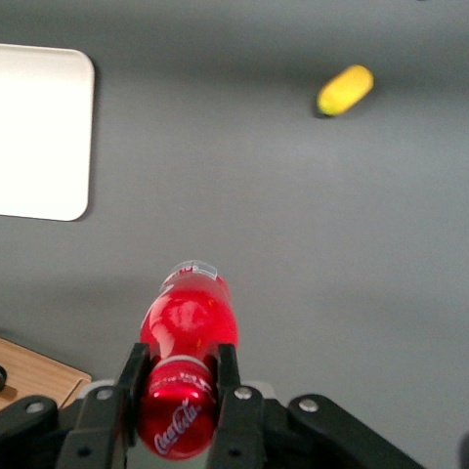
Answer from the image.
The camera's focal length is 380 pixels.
If the gripper traveled in a straight line from the camera to each object, which trip would be shorter, the bottle at pixel [190, 319] or the yellow lemon-like fruit at pixel [352, 83]? Answer: The bottle
If the robot pushed the bottle at pixel [190, 319] sideways toward the yellow lemon-like fruit at pixel [352, 83], would it push to the left or right, as seen by the camera? Answer: Right
Does nudging the yellow lemon-like fruit at pixel [352, 83] on its right side, as the camera sees it, move it farther or closer, relative to the bottle at pixel [190, 319]? Answer: Closer
Under the rule 'ignore the bottle at pixel [190, 319] unless it is the farther of it and the yellow lemon-like fruit at pixel [352, 83] from the lens', is the bottle at pixel [190, 319] ignored? Answer: Yes
